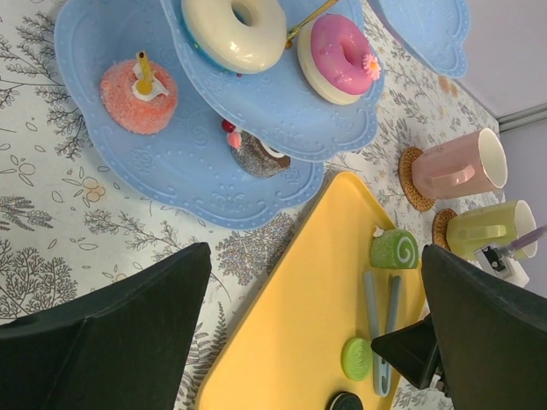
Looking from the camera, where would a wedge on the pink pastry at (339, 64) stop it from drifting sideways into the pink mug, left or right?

right

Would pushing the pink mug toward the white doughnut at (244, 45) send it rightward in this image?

no

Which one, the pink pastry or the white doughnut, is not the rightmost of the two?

the white doughnut

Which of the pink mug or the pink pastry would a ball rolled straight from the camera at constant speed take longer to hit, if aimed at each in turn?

the pink mug

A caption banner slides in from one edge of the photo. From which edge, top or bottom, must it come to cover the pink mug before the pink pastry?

bottom

